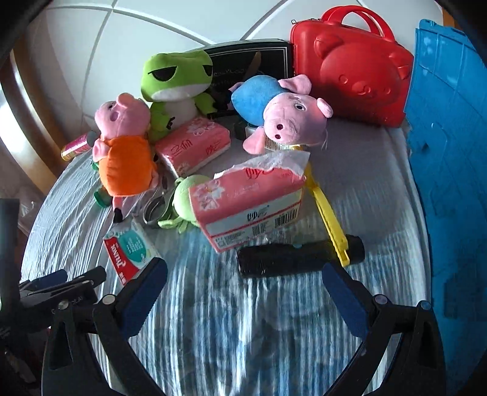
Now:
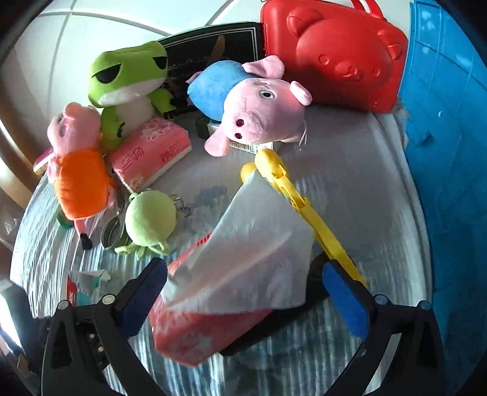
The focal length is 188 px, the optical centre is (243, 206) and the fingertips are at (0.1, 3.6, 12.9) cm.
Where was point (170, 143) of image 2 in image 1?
[214, 139]
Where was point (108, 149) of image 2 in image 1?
[153, 139]
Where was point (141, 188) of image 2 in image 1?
[186, 174]
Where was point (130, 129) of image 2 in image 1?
[176, 124]
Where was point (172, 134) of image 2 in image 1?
[216, 132]
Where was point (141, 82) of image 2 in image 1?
[192, 84]
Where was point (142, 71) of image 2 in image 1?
[194, 75]
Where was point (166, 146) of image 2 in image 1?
[211, 141]
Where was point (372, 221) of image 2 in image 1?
[379, 218]
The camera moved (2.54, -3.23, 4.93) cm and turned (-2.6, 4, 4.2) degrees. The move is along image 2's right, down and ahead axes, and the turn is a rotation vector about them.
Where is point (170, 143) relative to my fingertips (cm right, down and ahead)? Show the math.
Same point in image 1: (214, 139)
Lens distortion: too large to triangulate
Estimated depth ≈ 23.8 cm
Right of the camera ≈ -10.2 cm
Down from the camera ≈ -8.8 cm
Offset = (right, down, depth) − fingertips = (-10.2, -8.8, 23.8) − (0.1, 3.6, 12.9) = (-10.3, -12.4, 10.9) cm
Is that point where the fingertips would close? no
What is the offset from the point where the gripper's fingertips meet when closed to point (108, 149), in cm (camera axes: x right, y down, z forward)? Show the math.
Same point in image 1: (153, 139)
Lens distortion: too large to triangulate
Estimated depth ≈ 23.0 cm
Right of the camera ≈ -21.3 cm
Down from the camera ≈ -9.0 cm
Offset = (right, down, depth) − fingertips = (-21.3, -9.0, 23.0) − (0.1, 3.6, 12.9) = (-21.4, -12.6, 10.1) cm
Is that point where the fingertips would close? no
